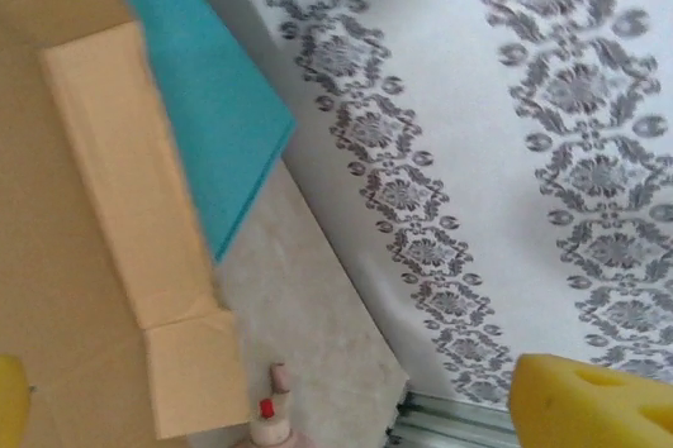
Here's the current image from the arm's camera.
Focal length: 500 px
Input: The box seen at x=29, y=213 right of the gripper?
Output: No
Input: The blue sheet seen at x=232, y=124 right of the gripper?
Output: No
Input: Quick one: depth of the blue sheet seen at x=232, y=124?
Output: 31.8cm
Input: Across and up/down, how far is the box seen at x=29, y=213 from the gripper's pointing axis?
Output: Left: 10.8cm, down: 3.4cm
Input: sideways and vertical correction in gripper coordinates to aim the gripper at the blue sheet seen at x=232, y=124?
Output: Left: 2.2cm, down: 2.7cm
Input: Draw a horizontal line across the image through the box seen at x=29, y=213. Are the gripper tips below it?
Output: Yes
